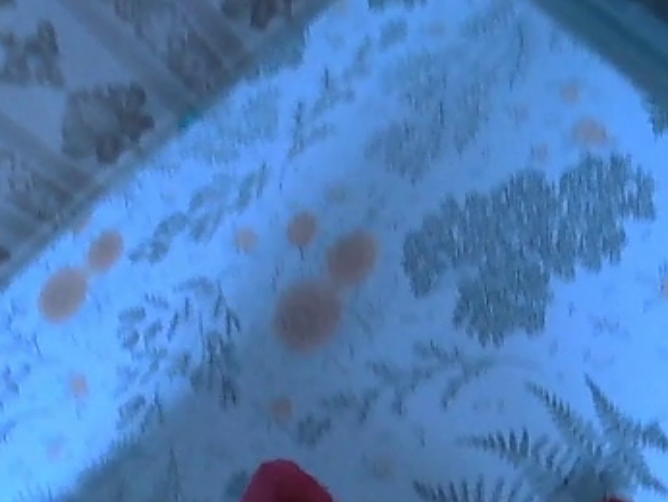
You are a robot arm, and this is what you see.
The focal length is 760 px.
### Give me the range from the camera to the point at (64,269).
19.8 inches.

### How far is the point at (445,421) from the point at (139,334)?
7.8 inches.

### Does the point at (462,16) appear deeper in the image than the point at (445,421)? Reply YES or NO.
YES.

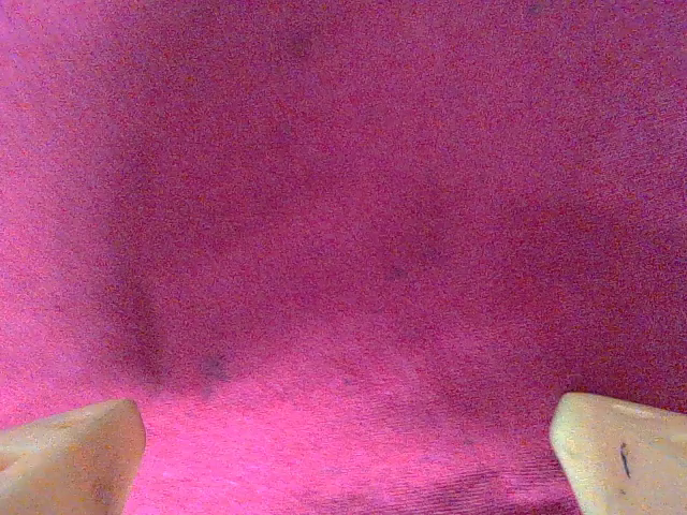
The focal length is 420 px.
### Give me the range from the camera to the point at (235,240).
3.8 inches.

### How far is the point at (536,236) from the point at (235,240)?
2.5 inches.

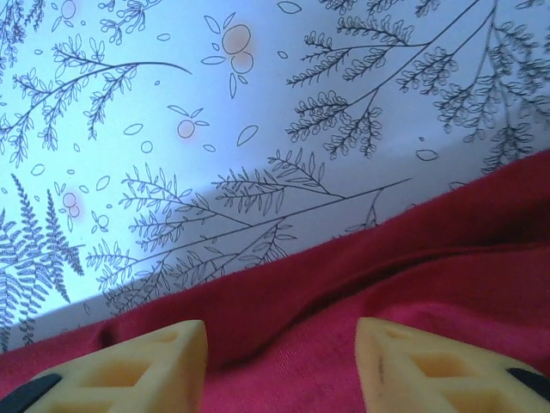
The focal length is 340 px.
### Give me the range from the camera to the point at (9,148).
7.2 inches.

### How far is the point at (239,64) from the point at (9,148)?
5.6 inches.

